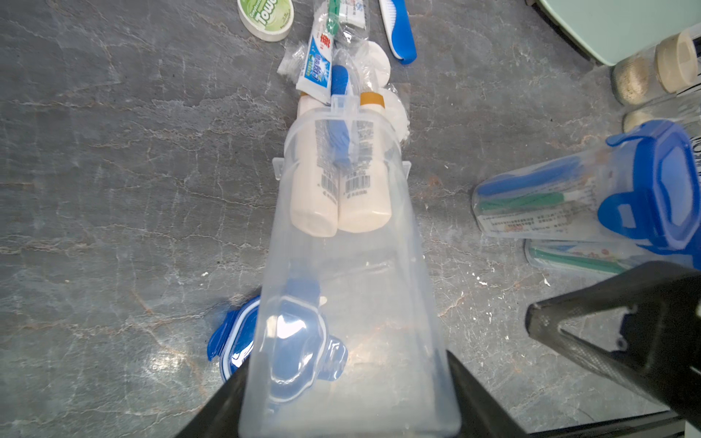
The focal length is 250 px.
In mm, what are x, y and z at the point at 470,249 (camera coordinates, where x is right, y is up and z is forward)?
(147, -31, 294)

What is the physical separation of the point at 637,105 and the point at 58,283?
2.612ft

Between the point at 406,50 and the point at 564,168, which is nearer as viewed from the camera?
the point at 564,168

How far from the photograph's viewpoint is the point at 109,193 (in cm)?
17.0

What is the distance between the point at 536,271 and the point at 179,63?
1.497ft

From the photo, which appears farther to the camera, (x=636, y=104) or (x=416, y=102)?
(x=636, y=104)

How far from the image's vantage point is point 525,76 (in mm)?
346

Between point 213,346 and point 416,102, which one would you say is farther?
point 416,102

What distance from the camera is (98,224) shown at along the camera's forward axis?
6.57 inches

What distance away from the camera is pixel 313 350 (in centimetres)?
6.7

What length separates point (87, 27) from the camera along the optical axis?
168 millimetres

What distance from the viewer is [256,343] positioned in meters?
0.074

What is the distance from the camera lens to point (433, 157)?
0.279 meters

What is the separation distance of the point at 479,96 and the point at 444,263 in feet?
0.667

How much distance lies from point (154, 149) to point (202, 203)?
0.048 meters

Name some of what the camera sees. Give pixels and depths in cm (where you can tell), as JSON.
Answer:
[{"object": "toothpaste tube", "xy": [315, 64], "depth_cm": 20.3}, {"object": "clear jar", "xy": [349, 265]}]

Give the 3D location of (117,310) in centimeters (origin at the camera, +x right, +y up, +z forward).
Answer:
(-16.0, -5.7, 16.9)

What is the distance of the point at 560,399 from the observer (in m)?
0.348
